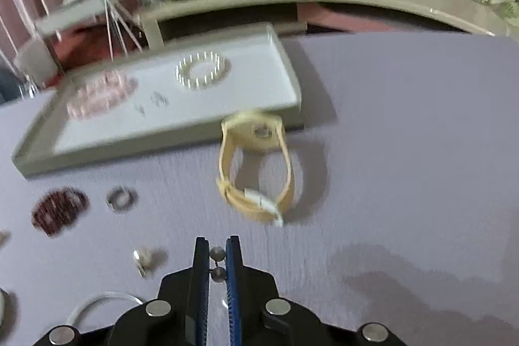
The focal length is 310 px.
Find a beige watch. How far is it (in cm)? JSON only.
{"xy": [247, 130], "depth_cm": 23.1}
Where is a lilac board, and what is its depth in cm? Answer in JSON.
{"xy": [459, 210], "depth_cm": 16.9}
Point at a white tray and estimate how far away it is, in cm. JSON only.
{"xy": [262, 80], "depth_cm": 32.5}
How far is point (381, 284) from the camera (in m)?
0.155
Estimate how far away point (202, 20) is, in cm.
73.5
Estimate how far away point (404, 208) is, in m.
0.184
